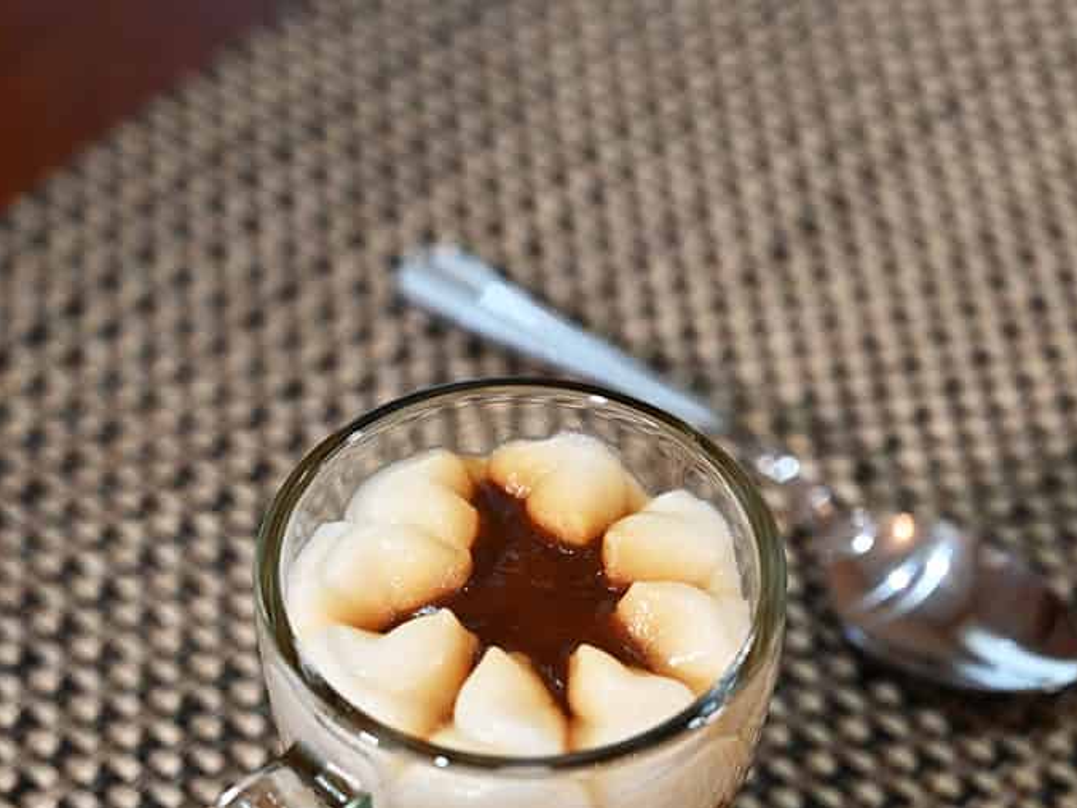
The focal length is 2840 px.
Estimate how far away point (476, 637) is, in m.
0.347
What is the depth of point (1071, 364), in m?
0.454
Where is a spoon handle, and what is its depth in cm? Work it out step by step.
Location: (586, 361)
Opposite edges: (406, 257), (832, 499)
Span in pixels = √((832 − 406)² + (499 − 257)²) = 490 px
Physical span ≈ 7.8 cm
Depth = focal length × physical span / span in pixels = 2840 × 7.8 / 490 = 45.2 cm
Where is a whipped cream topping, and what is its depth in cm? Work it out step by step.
Location: (501, 690)
Opposite edges: (287, 567), (747, 751)
Span in pixels = √((747 − 287)² + (751 − 567)²) = 495 px
Physical span ≈ 6.0 cm
Depth = focal length × physical span / span in pixels = 2840 × 6.0 / 495 = 34.4 cm
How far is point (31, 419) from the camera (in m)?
0.447
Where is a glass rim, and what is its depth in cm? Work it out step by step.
Location: (506, 764)
Opposite edges: (257, 567), (781, 598)
Span in pixels = √((781 − 257)² + (598 − 567)²) = 525 px
Physical span ≈ 6.4 cm
Depth = focal length × physical span / span in pixels = 2840 × 6.4 / 525 = 34.6 cm
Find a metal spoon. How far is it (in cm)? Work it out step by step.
Location: (852, 546)
Opposite edges: (415, 253), (1076, 679)
Span in pixels = √((1076 − 415)² + (679 − 253)²) = 786 px
Physical span ≈ 11.6 cm
Depth = focal length × physical span / span in pixels = 2840 × 11.6 / 786 = 41.9 cm
